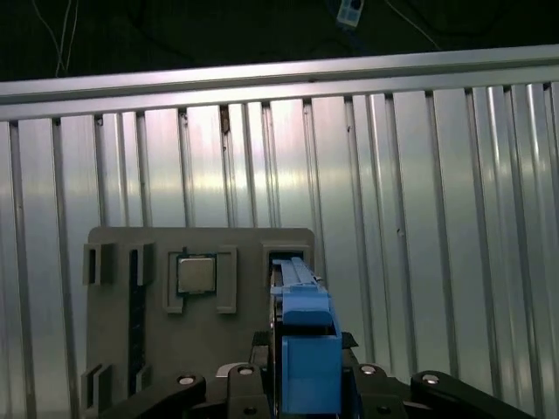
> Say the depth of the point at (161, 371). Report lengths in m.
0.312 m
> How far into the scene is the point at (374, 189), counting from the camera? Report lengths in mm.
333 mm
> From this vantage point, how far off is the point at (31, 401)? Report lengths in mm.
316 mm
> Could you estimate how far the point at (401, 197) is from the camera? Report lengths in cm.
33.5 cm
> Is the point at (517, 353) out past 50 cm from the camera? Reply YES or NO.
NO
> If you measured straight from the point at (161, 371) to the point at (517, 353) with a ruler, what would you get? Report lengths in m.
0.338 m
